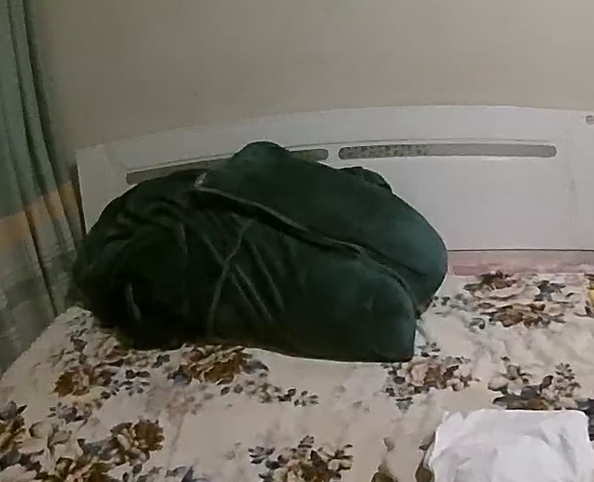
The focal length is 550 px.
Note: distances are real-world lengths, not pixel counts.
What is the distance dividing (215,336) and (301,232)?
305 mm

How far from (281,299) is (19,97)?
111.0 cm

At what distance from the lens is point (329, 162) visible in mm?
1661

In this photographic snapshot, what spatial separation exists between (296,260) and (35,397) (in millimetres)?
671

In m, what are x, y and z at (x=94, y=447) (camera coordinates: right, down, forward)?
(-0.397, 0.363, 0.928)

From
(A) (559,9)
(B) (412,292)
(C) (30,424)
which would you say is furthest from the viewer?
(A) (559,9)

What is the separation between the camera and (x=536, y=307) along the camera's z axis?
125.6cm

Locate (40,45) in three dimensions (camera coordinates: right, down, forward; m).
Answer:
(-0.880, -0.713, 1.636)

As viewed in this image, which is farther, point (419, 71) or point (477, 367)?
point (419, 71)

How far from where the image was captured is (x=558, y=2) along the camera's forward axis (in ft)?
4.786

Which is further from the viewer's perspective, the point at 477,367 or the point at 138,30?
the point at 138,30

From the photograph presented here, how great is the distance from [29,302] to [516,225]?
1.537 meters

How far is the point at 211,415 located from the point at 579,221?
4.245 feet

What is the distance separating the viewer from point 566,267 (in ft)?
4.850

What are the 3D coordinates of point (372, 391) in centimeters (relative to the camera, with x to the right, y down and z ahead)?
(14.6, 29.0, 101.2)

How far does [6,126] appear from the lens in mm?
1460

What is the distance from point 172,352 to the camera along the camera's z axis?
1211mm

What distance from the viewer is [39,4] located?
1628 mm

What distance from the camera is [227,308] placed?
3.869ft

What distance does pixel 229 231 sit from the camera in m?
1.239

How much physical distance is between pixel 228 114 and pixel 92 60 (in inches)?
20.65

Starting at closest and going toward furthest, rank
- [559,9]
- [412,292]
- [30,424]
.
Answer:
[30,424] → [412,292] → [559,9]

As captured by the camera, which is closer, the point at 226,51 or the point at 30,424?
the point at 30,424
